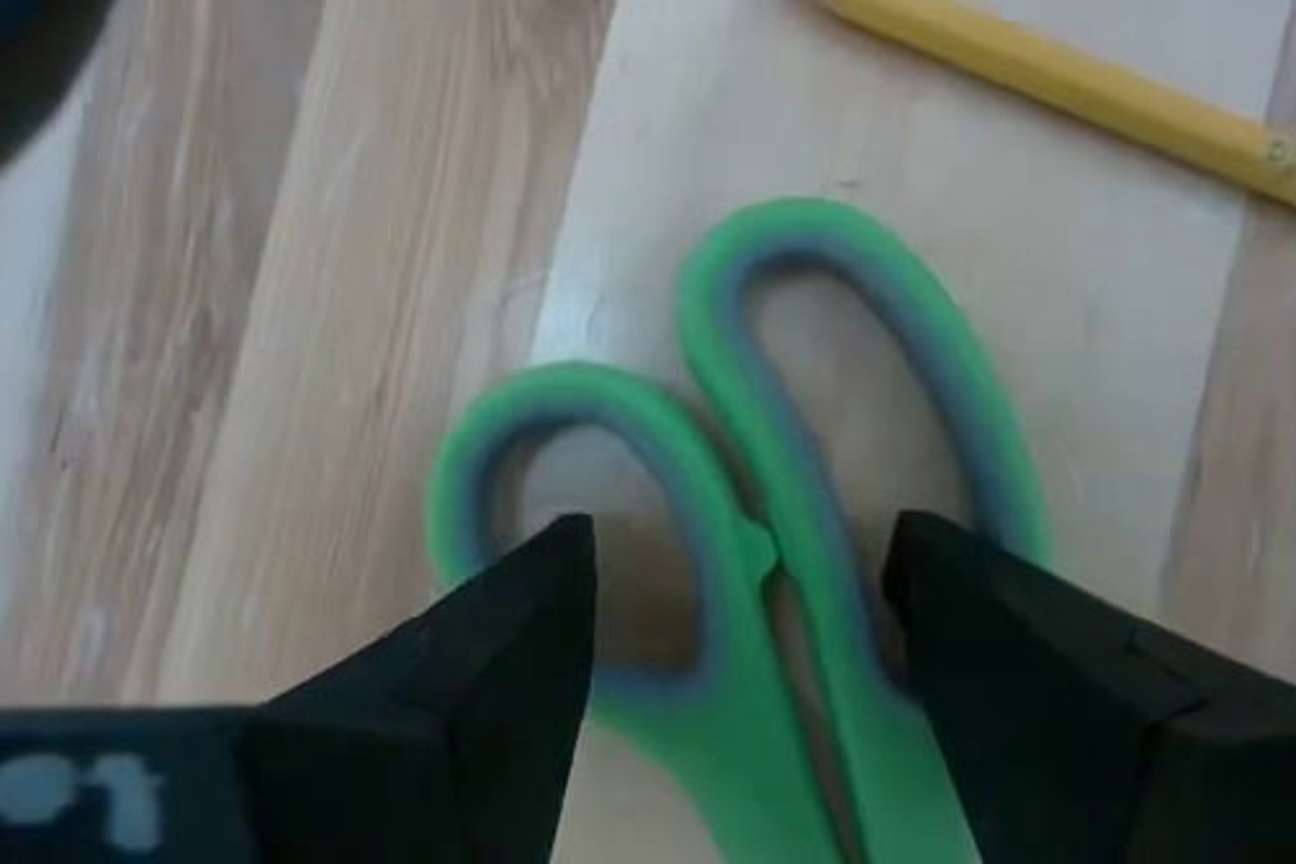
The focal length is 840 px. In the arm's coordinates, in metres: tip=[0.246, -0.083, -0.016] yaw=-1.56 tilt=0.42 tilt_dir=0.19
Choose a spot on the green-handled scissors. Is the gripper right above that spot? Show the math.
Green-handled scissors: pixel (806, 513)
Spot straight below the gripper: (759, 555)
Offset right in the picture ≈ 0.006 m
Offset up in the picture ≈ 0.006 m
Picture right, in the arm's axes = (cos(yaw), sin(yaw)) = (cos(-1.56), sin(-1.56)) = (0.011, -1.000)
Picture up, in the arm's axes = (-sin(yaw), cos(yaw)) = (1.000, 0.011)
Move = offset right * picture right + offset up * picture up = 0.006 * (0.011, -1.000) + 0.006 * (1.000, 0.011) = (0.006, -0.006) m
Target = tip + move = (0.246, -0.083) + (0.006, -0.006) = (0.252, -0.089) m
Length of the move = sqrt(0.006^2 + (-0.006)^2) = 0.008 m
Lined up (within 0.02 m)? 0.008 < 0.02, so yes
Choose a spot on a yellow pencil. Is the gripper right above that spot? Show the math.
Yellow pencil: pixel (1117, 109)
Spot straight below the gripper: (759, 555)
Offset right in the picture ≈ 0.046 m
Offset up in the picture ≈ 0.056 m
Picture right, in the arm's axes = (cos(yaw), sin(yaw)) = (cos(-1.56), sin(-1.56)) = (0.011, -1.000)
Picture up, in the arm's axes = (-sin(yaw), cos(yaw)) = (1.000, 0.011)
Move = offset right * picture right + offset up * picture up = 0.046 * (0.011, -1.000) + 0.056 * (1.000, 0.011) = (0.057, -0.045) m
Target = tip + move = (0.246, -0.083) + (0.057, -0.045) = (0.303, -0.128) m
Length of the move = sqrt(0.057^2 + (-0.045)^2) = 0.073 m
Lined up (within 0.02 m)? 0.073 >= 0.02, so no
